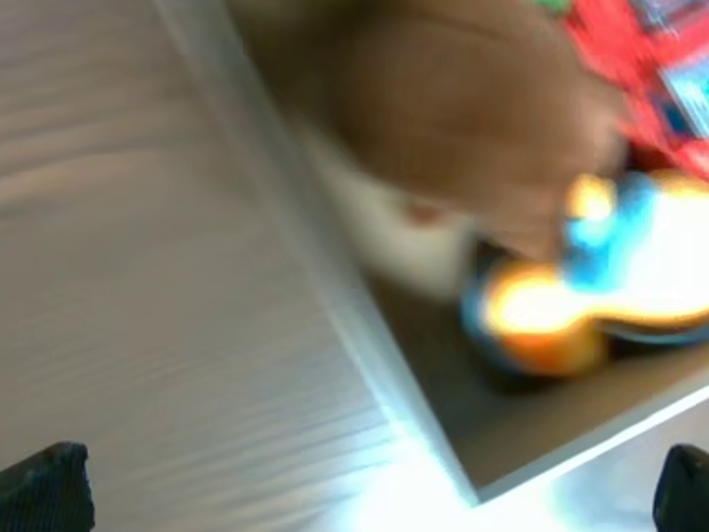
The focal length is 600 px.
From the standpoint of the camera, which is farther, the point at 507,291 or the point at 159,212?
the point at 159,212

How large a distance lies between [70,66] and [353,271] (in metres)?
0.17

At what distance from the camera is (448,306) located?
0.28m

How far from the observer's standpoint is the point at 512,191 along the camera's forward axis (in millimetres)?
201

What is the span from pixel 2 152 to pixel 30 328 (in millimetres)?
85

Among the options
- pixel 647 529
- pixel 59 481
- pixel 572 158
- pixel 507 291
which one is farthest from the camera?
pixel 647 529

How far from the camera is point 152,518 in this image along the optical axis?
0.920ft

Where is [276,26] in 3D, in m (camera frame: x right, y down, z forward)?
(-0.037, -0.113, 0.280)

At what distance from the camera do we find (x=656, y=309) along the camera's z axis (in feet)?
0.65

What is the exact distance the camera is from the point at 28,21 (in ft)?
0.94

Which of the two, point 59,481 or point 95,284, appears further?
point 95,284

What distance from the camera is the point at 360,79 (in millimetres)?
208

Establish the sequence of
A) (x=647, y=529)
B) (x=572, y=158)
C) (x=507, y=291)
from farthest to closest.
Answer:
(x=647, y=529), (x=507, y=291), (x=572, y=158)

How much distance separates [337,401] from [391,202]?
96 mm

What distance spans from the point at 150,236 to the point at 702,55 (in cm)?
23.9

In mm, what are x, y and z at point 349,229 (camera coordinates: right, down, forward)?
(-2, -17, 278)

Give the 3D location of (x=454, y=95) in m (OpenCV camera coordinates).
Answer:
(0.033, -0.056, 0.195)

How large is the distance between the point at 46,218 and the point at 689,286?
274 millimetres

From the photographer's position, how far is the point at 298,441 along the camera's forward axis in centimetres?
27.8

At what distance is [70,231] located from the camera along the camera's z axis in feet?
0.93

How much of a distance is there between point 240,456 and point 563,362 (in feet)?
0.50

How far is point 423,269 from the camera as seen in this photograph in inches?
10.84
